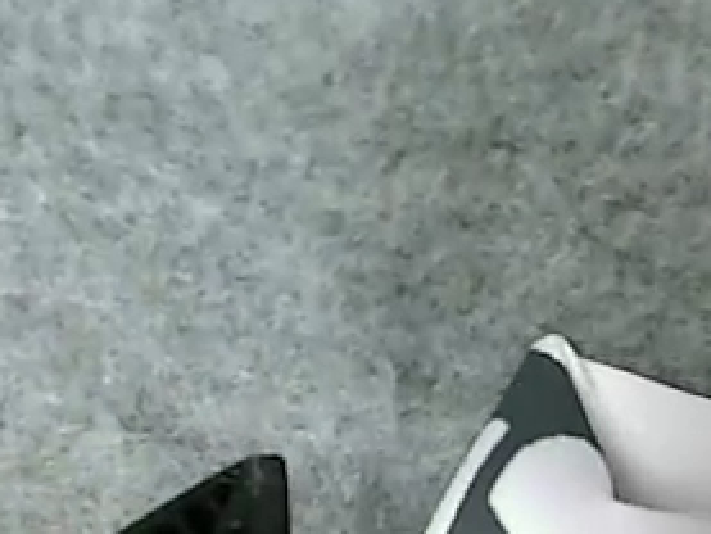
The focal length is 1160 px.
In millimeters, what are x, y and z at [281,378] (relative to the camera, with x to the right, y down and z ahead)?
(-9, 14, 142)

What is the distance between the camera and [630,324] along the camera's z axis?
0.142 m

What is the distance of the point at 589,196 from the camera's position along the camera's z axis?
0.137m

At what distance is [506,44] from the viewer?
13.1cm

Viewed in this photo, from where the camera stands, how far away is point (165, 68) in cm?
13.0

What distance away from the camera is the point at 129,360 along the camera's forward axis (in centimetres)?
14.0

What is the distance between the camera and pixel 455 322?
0.461 ft

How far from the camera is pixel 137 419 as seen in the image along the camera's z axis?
142 mm

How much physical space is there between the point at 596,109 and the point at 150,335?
58mm

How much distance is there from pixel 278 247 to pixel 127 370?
24mm

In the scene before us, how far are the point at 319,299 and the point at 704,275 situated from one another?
0.046m

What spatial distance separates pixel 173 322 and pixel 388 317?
0.026 metres

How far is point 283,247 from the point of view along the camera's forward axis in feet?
0.449

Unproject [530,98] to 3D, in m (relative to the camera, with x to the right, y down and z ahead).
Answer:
(0.020, -0.019, 0.133)

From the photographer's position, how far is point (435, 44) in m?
0.131

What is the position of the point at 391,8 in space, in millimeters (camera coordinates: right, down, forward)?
(4, -28, 129)
